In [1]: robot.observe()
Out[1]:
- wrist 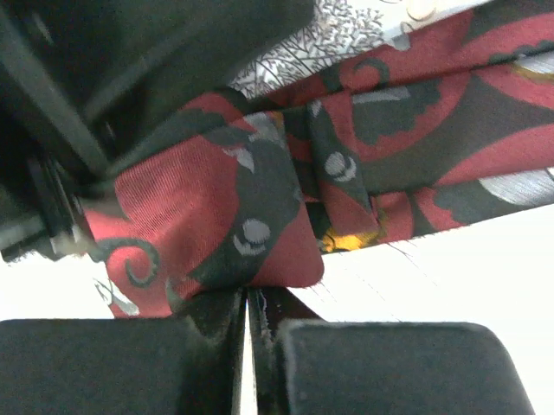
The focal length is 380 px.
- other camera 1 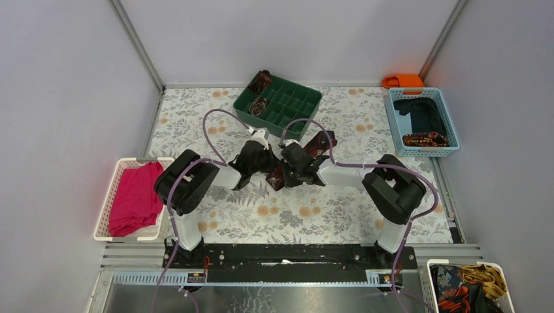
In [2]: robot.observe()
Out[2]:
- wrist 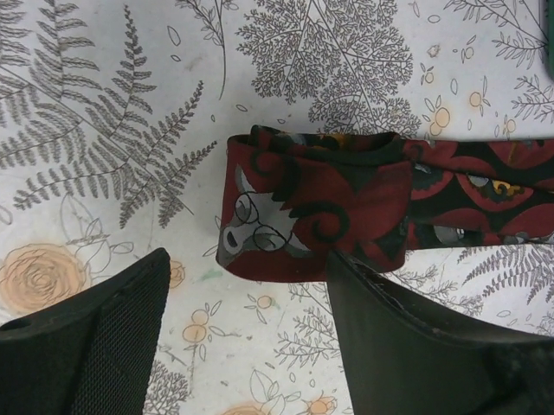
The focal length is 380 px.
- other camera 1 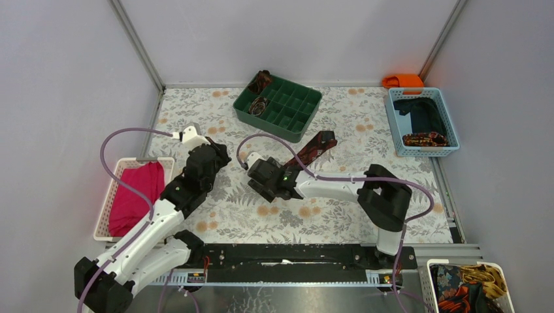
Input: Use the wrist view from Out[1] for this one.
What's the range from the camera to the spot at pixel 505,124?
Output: It's roughly 10.9 cm from the lens.
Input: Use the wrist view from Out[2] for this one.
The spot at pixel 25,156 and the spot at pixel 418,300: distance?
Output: I get 16.1 cm.
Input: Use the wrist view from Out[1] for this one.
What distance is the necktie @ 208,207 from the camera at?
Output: The necktie @ 208,207 sits about 9.6 cm away.
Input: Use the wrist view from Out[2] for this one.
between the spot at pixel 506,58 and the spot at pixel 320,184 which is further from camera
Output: The spot at pixel 506,58 is further.
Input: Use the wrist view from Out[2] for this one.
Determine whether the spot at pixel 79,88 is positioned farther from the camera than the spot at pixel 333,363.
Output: No.
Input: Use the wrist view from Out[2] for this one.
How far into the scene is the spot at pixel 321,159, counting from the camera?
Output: It's about 14.2 cm away.
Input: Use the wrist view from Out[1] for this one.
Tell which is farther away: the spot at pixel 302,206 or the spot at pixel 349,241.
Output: The spot at pixel 349,241 is deeper.
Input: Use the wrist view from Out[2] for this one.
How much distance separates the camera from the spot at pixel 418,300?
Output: 9.5 cm, roughly.
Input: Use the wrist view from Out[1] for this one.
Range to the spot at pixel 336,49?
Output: That's 12.6 cm.
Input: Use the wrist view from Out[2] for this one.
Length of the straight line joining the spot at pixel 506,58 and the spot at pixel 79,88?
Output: About 23.2 cm apart.
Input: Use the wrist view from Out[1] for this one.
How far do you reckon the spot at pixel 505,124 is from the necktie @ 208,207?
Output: The distance is about 8.6 cm.
